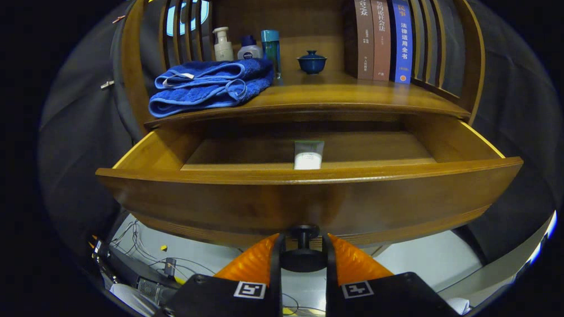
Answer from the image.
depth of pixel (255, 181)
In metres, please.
Roughly 0.112 m.
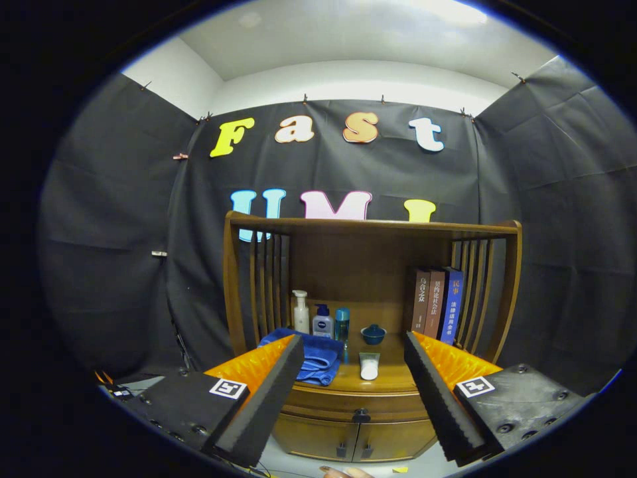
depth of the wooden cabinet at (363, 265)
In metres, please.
Roughly 0.674 m.
